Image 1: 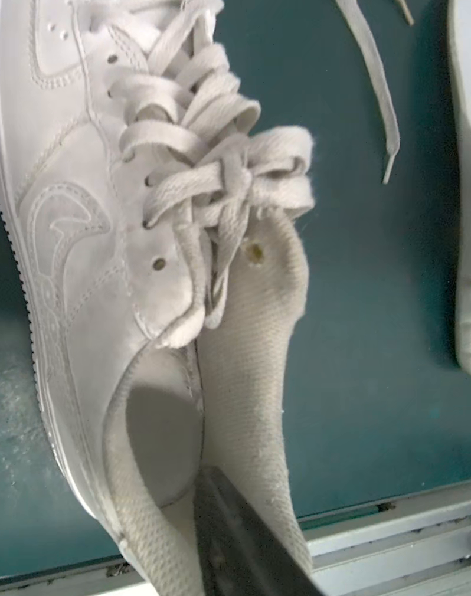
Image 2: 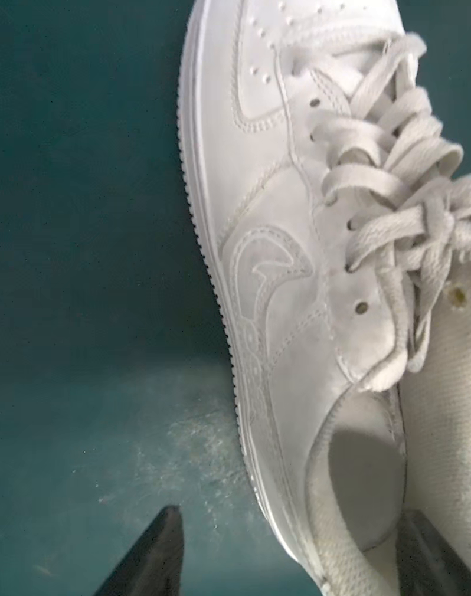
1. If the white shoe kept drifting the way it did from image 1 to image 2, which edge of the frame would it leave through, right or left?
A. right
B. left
A
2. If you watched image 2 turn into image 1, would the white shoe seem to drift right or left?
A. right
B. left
B
